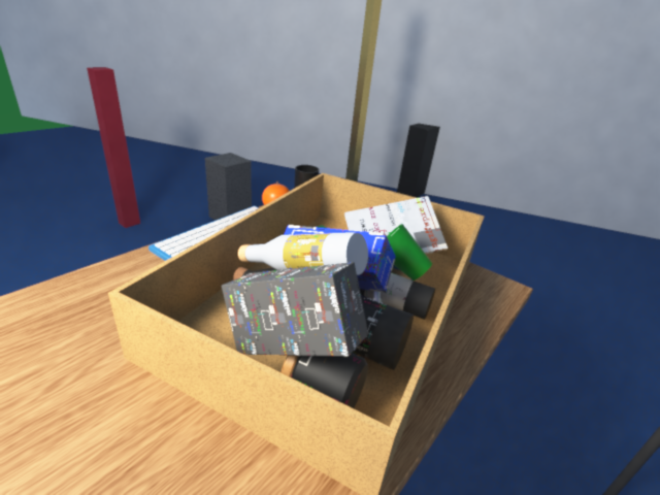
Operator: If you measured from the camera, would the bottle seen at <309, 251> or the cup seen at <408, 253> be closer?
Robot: the bottle
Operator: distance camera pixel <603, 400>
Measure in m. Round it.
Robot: about 1.64 m
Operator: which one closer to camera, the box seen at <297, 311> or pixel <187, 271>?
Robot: the box seen at <297, 311>
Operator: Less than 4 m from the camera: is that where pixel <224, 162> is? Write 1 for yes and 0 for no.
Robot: 1
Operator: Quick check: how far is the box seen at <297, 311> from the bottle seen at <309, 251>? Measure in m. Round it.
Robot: about 0.12 m
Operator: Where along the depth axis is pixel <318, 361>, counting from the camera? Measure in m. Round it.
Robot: about 0.49 m
